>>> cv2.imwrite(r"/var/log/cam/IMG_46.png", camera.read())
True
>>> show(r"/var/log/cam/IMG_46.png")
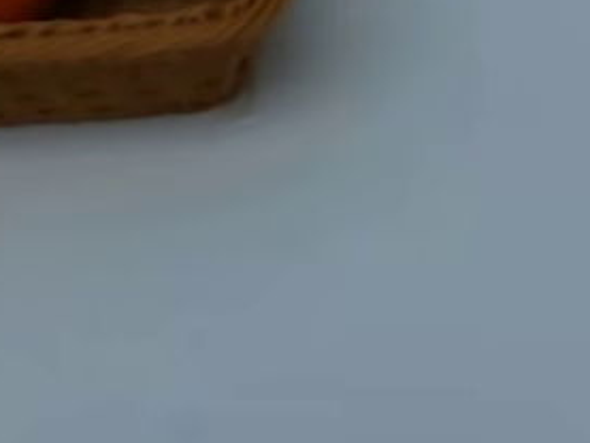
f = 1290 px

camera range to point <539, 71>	53.7 cm
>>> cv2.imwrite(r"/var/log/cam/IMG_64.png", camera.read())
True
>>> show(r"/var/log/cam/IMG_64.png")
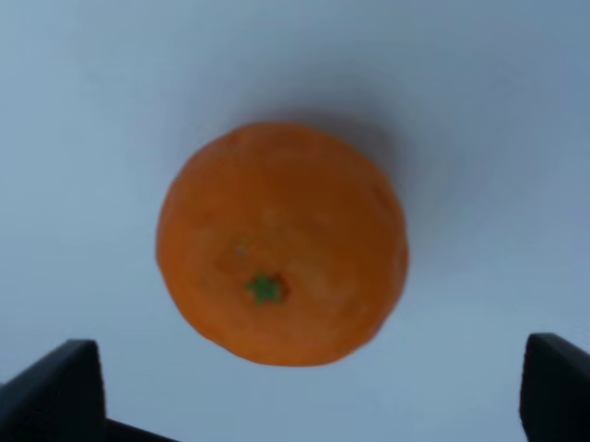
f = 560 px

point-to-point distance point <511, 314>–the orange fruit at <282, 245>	11.4 cm
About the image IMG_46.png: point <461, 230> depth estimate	48.5 cm
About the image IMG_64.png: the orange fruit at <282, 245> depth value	14.7 cm
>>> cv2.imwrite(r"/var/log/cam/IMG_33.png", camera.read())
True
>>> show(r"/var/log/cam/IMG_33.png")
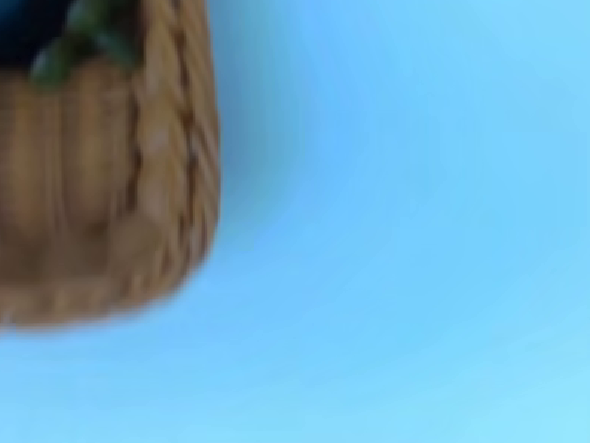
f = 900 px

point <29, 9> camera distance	29.3 cm
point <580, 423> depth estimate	33.2 cm
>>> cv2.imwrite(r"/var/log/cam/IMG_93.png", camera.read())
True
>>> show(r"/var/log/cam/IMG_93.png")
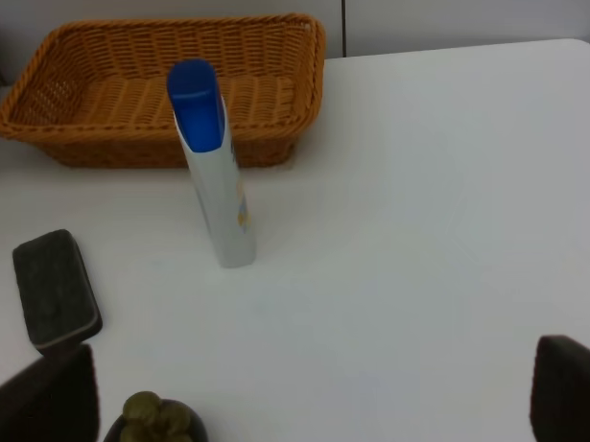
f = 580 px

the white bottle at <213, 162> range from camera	38.0 cm
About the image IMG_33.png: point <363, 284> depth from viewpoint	33.8 cm
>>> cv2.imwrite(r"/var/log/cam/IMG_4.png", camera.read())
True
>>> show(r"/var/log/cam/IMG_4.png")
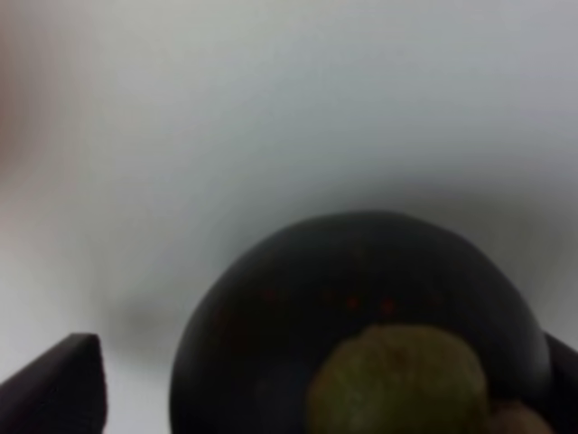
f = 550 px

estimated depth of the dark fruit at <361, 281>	9.1 cm
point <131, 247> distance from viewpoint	12.5 cm
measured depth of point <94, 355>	11.4 cm
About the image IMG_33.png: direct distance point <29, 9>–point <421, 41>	14.2 cm
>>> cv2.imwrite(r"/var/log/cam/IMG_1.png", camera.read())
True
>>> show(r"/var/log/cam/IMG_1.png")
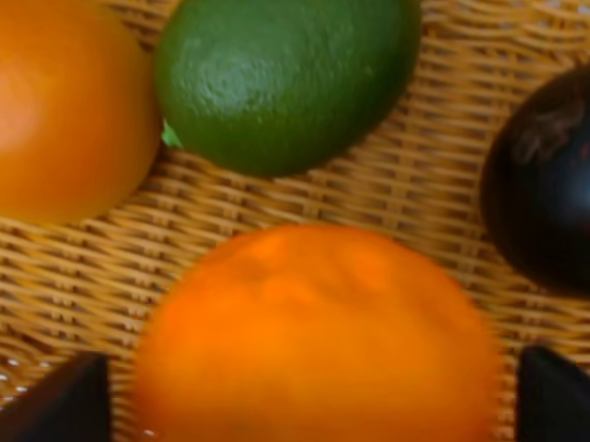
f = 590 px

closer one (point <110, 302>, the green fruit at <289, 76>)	The green fruit at <289, 76>
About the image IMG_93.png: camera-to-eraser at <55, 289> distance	44.5 cm
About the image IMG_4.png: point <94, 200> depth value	12.0 cm
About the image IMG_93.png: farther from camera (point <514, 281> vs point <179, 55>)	Point <179, 55>
